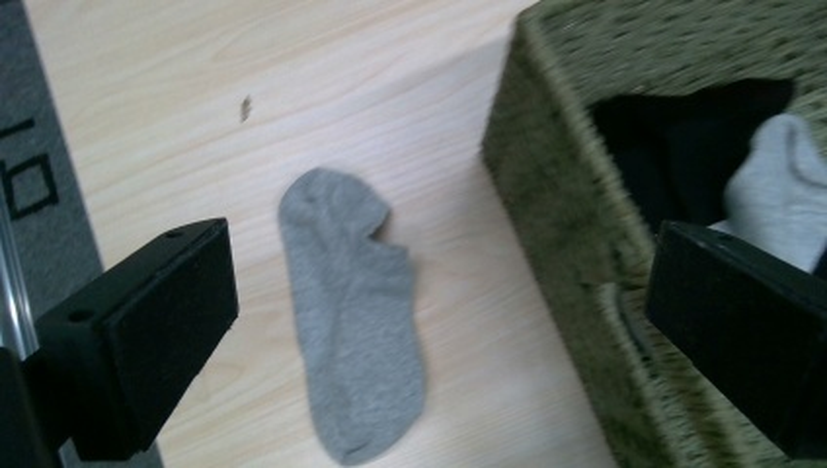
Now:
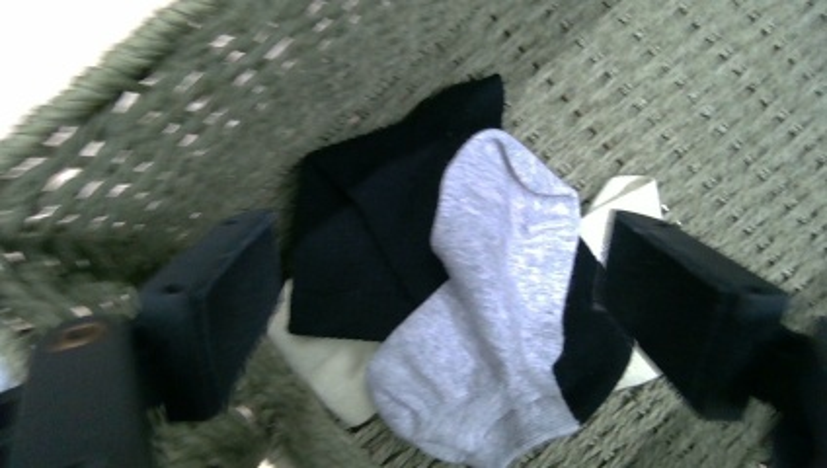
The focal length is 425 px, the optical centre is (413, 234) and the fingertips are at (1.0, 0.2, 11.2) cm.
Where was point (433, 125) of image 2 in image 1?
[722, 105]
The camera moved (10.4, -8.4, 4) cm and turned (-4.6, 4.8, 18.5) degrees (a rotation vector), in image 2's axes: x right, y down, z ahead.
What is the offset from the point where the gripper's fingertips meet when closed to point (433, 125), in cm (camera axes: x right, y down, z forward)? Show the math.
In image 1: (722, 105)
Lens distortion: small
With the camera's turn undone = (722, 105) rotated by (4.6, -4.8, -18.5) degrees = (621, -11)
Parallax in x = 621 - 433 = 188 px
Pixels from centre = 621 - 413 = 208 px
Depth = (focal length * move right - pixels from centre * move ahead) / parallax = (425 * 10.4 - 208 * 4) / 188 = (4420 - 832) / 188 = 3588 / 188 = 19.1 cm
Right of the camera = (x - centre x) * depth / focal length = (433 - 413) * 19.1 / 425 = 0.9 cm
Down from the camera = (y - centre y) * depth / focal length = (125 - 234) * 19.1 / 425 = -4.9 cm
Offset = (right, down, depth) - fingertips = (0.9, -4.9, 19.1) - (1.0, 0.2, 11.2) = (-0.1, -5.1, 7.9) cm
Between the fingers? no
